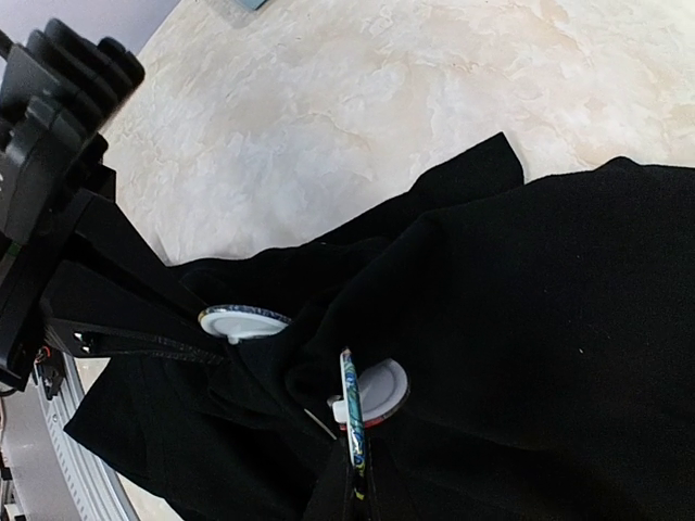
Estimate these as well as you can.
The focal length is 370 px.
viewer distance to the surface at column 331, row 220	202 millimetres
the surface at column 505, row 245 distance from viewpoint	138 millimetres
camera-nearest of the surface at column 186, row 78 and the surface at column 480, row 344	The surface at column 480, row 344
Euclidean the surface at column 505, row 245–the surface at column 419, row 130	85 millimetres
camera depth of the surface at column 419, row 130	188 millimetres
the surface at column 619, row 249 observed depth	122 millimetres
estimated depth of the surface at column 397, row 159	191 millimetres
